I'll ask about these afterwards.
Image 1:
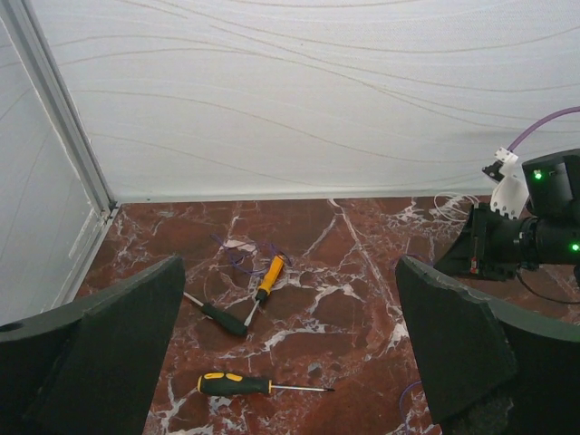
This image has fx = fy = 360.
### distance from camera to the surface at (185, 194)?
I'd estimate 0.704 meters.

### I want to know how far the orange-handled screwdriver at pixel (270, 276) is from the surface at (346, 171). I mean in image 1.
Best guess: 0.272 meters.

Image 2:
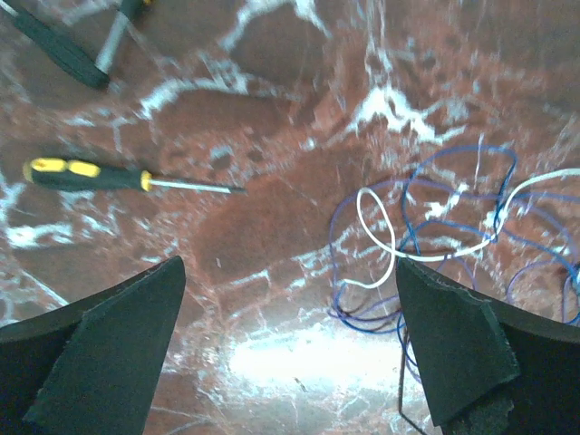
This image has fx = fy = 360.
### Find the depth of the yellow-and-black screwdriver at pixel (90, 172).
Somewhere near 0.257 meters.

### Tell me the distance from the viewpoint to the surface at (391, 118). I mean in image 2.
About 0.281 meters from the camera.

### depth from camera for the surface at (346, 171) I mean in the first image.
It's roughly 0.684 meters from the lens.

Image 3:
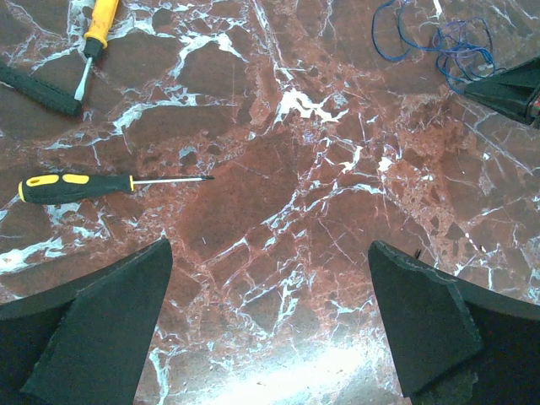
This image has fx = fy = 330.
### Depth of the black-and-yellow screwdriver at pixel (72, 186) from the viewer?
Roughly 0.268 meters.

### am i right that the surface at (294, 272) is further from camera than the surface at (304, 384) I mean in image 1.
yes

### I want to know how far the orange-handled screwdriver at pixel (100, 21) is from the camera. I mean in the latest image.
The depth is 0.300 meters.

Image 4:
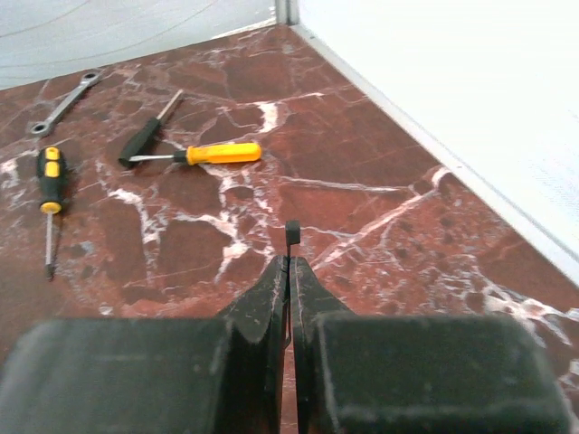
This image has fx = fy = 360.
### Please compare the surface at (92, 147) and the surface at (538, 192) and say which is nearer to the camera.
Pretty sure it's the surface at (538, 192).

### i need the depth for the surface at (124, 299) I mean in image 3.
I'd say 0.105 meters.

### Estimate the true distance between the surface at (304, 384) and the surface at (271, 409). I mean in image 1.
That's roughly 0.049 meters.

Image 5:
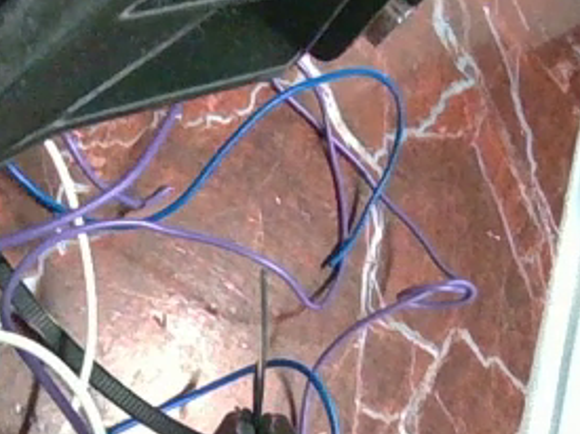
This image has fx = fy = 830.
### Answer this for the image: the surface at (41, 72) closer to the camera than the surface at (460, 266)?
yes

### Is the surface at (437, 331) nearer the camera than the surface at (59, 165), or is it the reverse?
Closer: the surface at (59, 165)

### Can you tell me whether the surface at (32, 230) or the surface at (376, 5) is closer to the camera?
Pretty sure it's the surface at (376, 5).

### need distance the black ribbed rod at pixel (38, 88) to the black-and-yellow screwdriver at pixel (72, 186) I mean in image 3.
I'd say 0.091 meters.

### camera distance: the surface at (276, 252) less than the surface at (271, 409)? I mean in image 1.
no

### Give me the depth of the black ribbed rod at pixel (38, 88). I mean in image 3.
About 0.277 meters.

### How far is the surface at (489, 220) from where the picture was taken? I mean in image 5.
0.299 meters, roughly.

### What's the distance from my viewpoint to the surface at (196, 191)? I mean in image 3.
0.322 meters from the camera.

